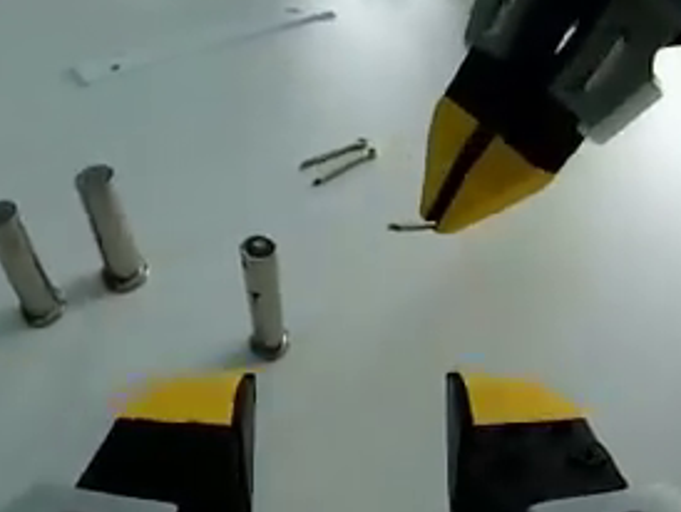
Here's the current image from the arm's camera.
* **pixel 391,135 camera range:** 37.1 cm
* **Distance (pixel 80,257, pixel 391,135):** 22.7 cm
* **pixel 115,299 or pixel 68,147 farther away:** pixel 68,147
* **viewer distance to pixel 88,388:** 21.5 cm
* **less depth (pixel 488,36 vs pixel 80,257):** pixel 488,36
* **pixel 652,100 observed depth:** 14.5 cm
